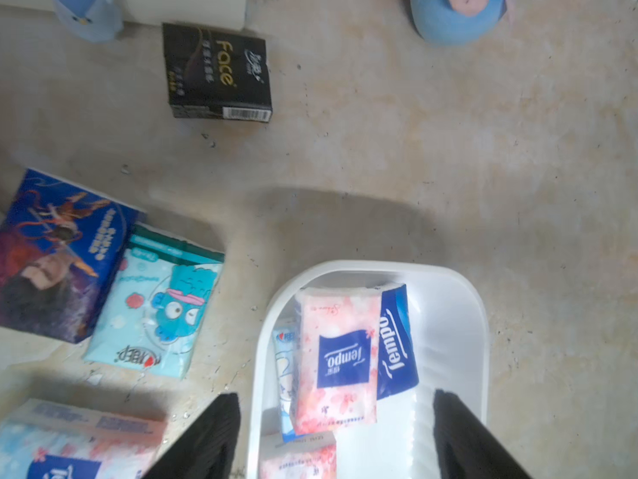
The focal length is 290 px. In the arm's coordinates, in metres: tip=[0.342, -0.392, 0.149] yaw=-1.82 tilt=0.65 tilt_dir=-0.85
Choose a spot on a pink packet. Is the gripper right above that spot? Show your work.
Pink packet: pixel (335, 355)
Spot straight below the gripper: (294, 349)
Offset right in the picture ~ 0.023 m
Offset up in the picture ~ -0.005 m
Picture right, in the arm's axes = (cos(yaw), sin(yaw)) = (cos(-1.82), sin(-1.82)) = (-0.247, -0.969)
Picture up, in the arm's axes = (-sin(yaw), cos(yaw)) = (0.969, -0.247)
Move = offset right * picture right + offset up * picture up = 0.023 * (-0.247, -0.969) + (-0.005) * (0.969, -0.247) = (-0.011, -0.021) m
Goal = tip + move = (0.342, -0.392) + (-0.011, -0.021) = (0.331, -0.413) m
Length of the move = sqrt((-0.011)**2 + (-0.021)**2) = 0.024 m
Lined up (within 0.02 m)? 0.024 >= 0.02, so no
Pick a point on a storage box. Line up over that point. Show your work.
Storage box: pixel (475, 305)
Spot straight below the gripper: (294, 349)
Offset right in the picture ~ 0.129 m
Offset up in the picture ~ 0.014 m
Picture right, in the arm's axes = (cos(yaw), sin(yaw)) = (cos(-1.82), sin(-1.82)) = (-0.247, -0.969)
Picture up, in the arm's axes = (-sin(yaw), cos(yaw)) = (0.969, -0.247)
Move = offset right * picture right + offset up * picture up = 0.129 * (-0.247, -0.969) + 0.014 * (0.969, -0.247) = (-0.018, -0.128) m
Goal = tip + move = (0.342, -0.392) + (-0.018, -0.128) = (0.324, -0.520) m
Length of the move = sqrt((-0.018)**2 + (-0.128)**2) = 0.129 m
Lined up to begin with (within 0.02 m)? 0.129 >= 0.02, so no
